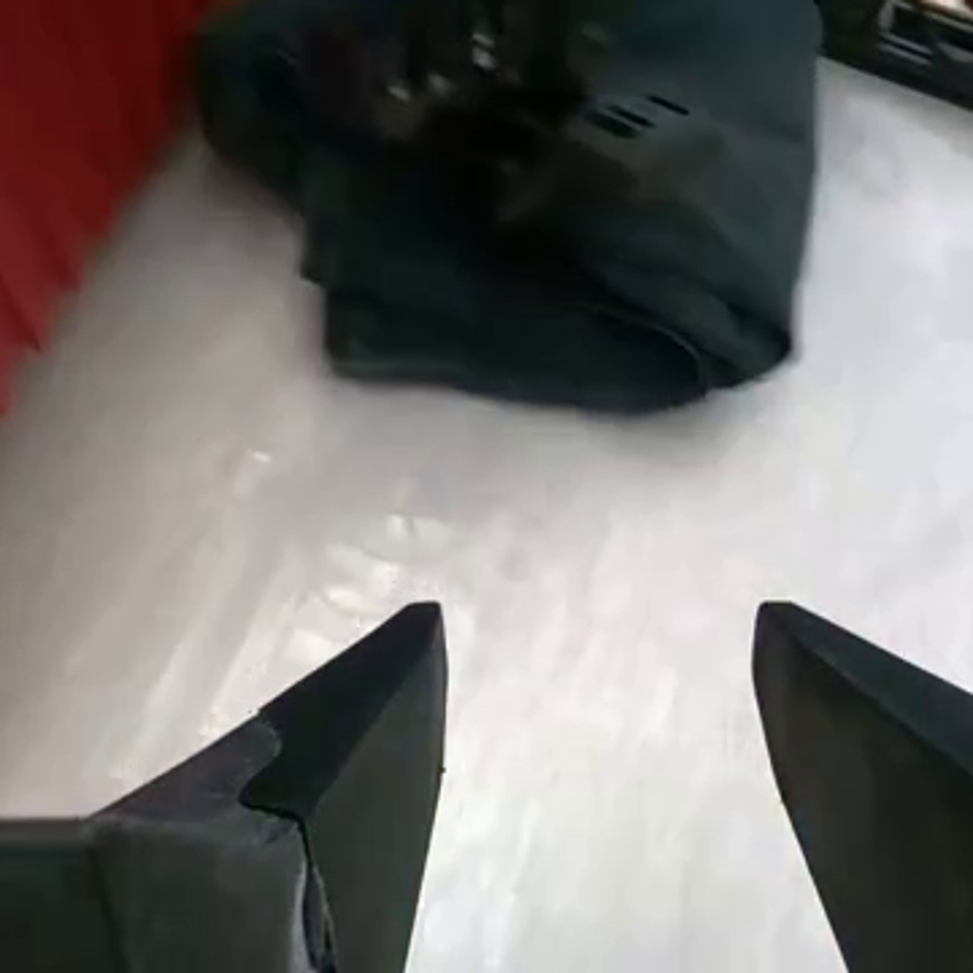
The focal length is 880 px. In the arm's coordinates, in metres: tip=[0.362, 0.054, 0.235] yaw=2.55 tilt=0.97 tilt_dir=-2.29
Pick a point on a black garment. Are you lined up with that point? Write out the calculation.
Black garment: pixel (614, 309)
Spot straight below the gripper: (430, 943)
Gap right in the picture ≈ 0.065 m
Gap up in the picture ≈ 0.253 m
Picture right, in the arm's axes = (cos(yaw), sin(yaw)) = (cos(2.55), sin(2.55)) = (-0.830, 0.558)
Picture up, in the arm's axes = (-sin(yaw), cos(yaw)) = (-0.558, -0.830)
Move = gap right × picture right + gap up × picture up = 0.065 × (-0.830, 0.558) + 0.253 × (-0.558, -0.830) = (-0.195, -0.174) m
Goal = tip + move = (0.362, 0.054) + (-0.195, -0.174) = (0.167, -0.120) m
Length of the move = √((-0.195)² + (-0.174)²) = 0.261 m
Lined up (within 0.02 m)? 0.261 ≥ 0.02, so no
